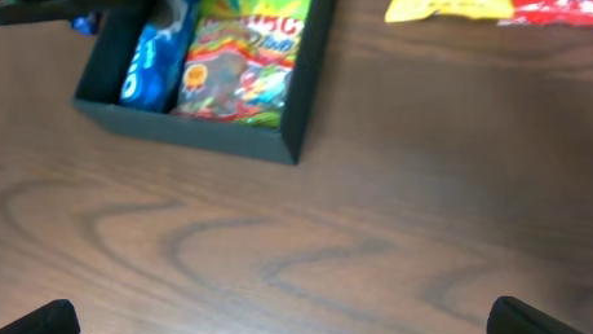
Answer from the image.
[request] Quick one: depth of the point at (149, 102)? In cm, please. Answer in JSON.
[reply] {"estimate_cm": 40.0}
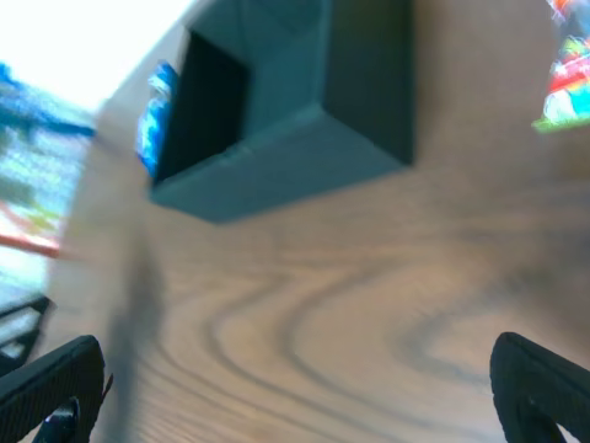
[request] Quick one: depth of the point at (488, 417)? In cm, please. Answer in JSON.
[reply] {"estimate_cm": 16.8}
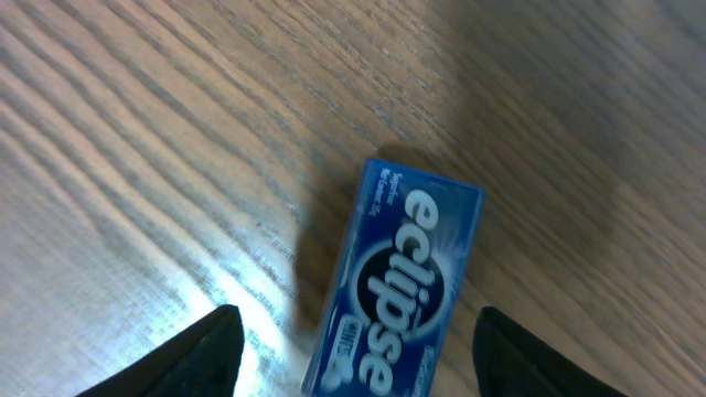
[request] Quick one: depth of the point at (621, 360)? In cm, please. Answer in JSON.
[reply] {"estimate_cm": 13.2}
